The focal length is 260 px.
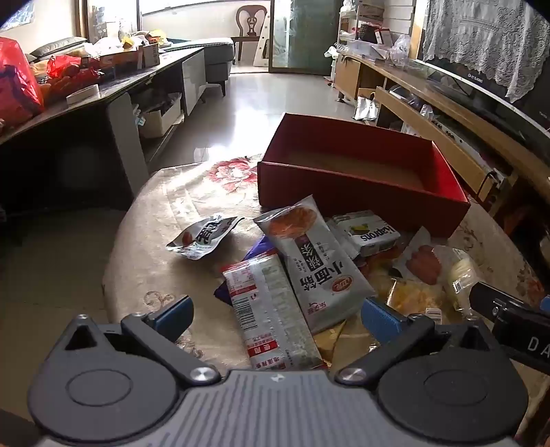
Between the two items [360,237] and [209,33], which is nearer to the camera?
[360,237]

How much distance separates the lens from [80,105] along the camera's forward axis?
0.354 meters

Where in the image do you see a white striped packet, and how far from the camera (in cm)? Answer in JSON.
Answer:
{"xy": [272, 309], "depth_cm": 21.9}

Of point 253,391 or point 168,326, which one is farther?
point 168,326

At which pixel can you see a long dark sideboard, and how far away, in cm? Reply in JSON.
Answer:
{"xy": [103, 103], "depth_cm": 36.9}

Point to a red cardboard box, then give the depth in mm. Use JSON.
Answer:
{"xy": [361, 193], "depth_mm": 283}

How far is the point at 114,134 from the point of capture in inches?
16.72

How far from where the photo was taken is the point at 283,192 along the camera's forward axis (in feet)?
1.002

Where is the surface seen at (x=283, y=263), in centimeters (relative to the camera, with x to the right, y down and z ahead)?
(0.6, 2.3, 24.8)

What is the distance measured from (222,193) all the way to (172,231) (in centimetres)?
9.1

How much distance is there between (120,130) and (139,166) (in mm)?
127

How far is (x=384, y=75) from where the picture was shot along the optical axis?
2.444 ft

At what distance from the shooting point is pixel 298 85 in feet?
6.082

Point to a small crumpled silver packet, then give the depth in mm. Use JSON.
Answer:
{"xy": [206, 237], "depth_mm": 276}

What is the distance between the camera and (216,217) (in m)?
0.312

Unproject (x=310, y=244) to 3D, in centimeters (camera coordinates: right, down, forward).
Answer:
(3.2, 0.6, 24.5)

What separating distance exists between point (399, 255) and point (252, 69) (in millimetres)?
2809

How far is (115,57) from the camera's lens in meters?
0.605

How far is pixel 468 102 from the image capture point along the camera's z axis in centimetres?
55.2

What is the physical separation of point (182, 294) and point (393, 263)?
9.09 inches

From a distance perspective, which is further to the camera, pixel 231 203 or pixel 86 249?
pixel 86 249
